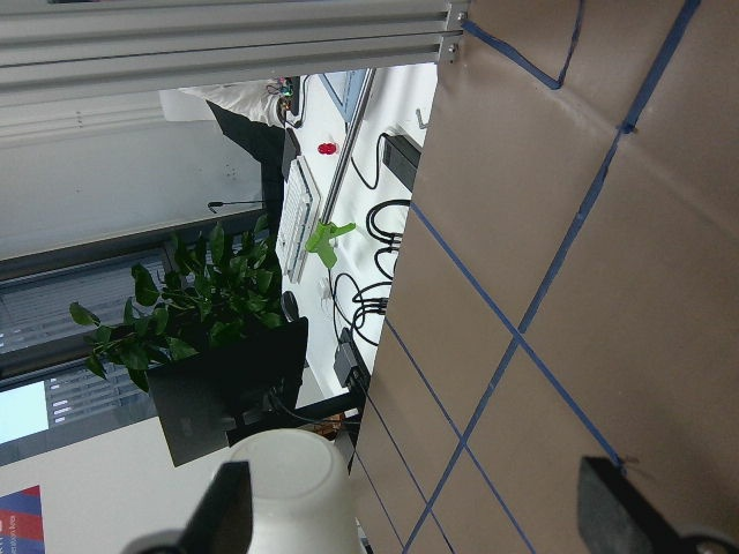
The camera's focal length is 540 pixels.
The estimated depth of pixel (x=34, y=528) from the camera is 225.4 centimetres.
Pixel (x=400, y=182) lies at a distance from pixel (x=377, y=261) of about 13.4 centimetres.
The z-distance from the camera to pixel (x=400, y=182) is 87.6 centimetres.
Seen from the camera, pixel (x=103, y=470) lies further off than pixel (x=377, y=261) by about 157.9 centimetres.
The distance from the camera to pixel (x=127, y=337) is 296.3 centimetres.
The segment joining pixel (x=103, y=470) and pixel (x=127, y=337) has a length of 75.4 centimetres.
